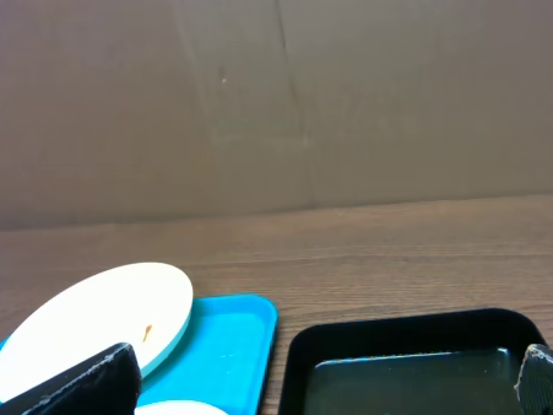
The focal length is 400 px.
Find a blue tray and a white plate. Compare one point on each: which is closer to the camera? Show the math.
Blue tray: at (212, 368), depth ≈ 35.8 cm
White plate: at (128, 306), depth ≈ 43.9 cm
Comparison: 35.8 < 43.9
Answer: blue tray
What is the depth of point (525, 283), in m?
0.41
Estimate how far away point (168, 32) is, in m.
0.57
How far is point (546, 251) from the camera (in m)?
0.45
